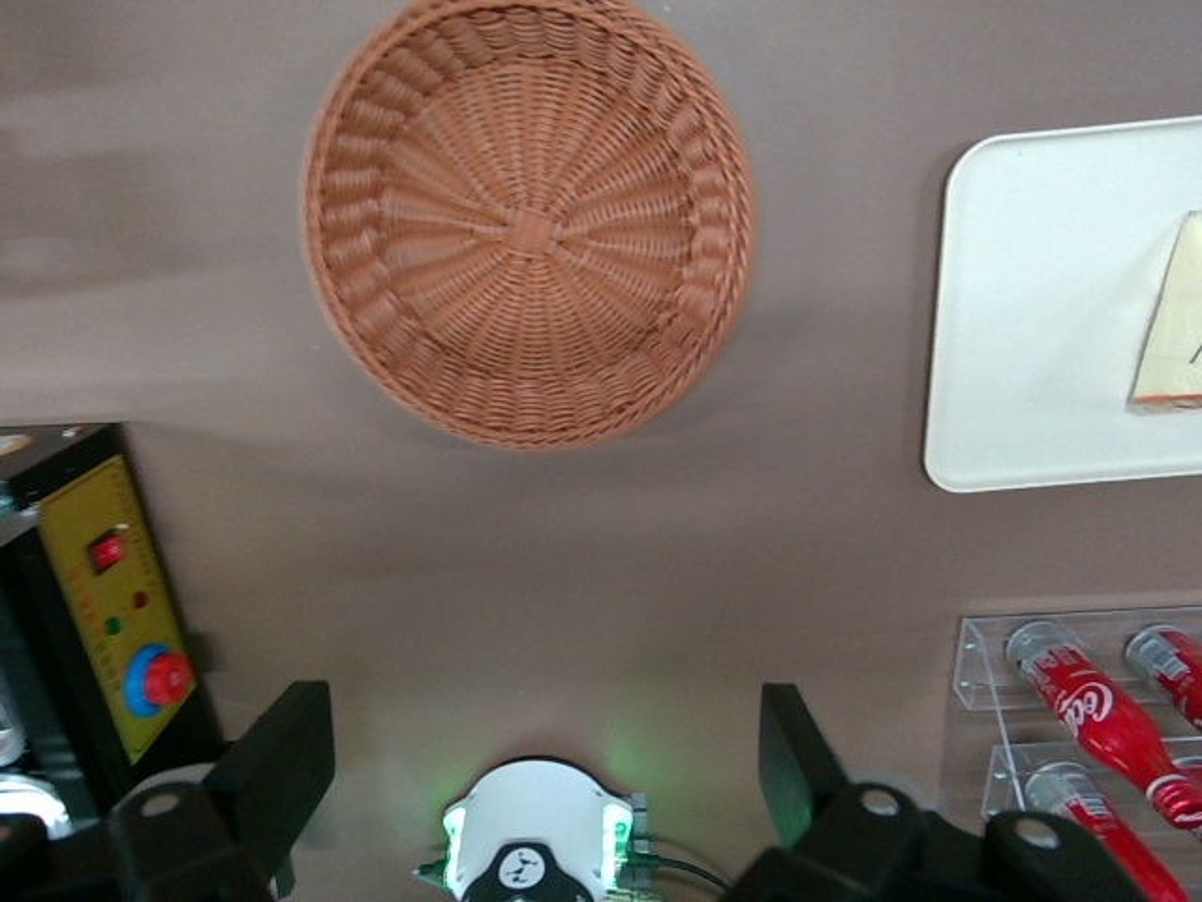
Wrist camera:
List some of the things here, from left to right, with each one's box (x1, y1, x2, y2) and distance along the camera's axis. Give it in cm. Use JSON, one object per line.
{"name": "black yellow machine", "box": [0, 425, 223, 834], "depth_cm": 54.3}
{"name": "round wicker basket", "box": [304, 0, 753, 449], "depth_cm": 50.5}
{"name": "white rectangular tray", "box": [926, 117, 1202, 492], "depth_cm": 51.9}
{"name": "clear acrylic rack", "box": [939, 605, 1202, 902], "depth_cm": 69.6}
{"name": "red soda bottle", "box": [1005, 622, 1202, 831], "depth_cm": 55.3}
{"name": "red soda bottle", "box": [1025, 763, 1189, 902], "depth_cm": 62.3}

